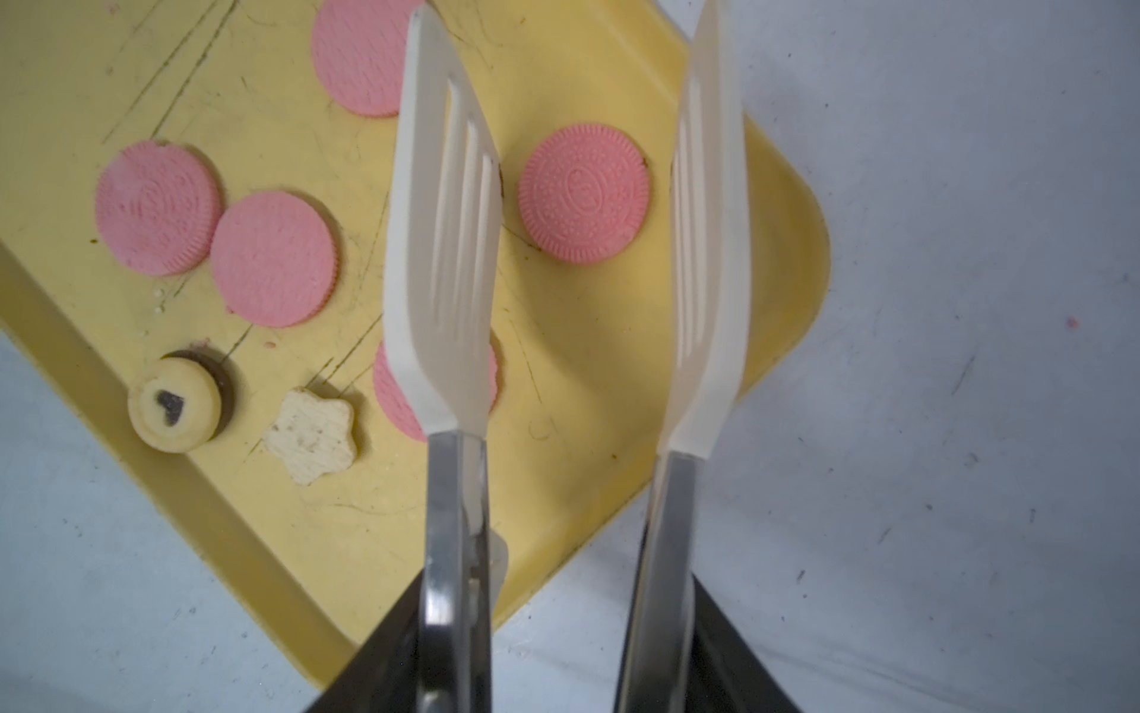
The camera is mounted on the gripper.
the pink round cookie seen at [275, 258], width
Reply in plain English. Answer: The pink round cookie seen at [275, 258]: about 4.3 centimeters.
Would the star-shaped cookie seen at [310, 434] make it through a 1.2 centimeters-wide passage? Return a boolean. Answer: false
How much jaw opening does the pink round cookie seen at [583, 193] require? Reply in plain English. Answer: Just about 4.3 centimeters.
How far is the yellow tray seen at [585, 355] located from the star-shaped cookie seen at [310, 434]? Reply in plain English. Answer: Just about 9.7 centimeters.
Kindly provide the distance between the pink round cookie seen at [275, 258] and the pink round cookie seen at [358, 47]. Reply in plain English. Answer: Best guess: 7.2 centimeters.
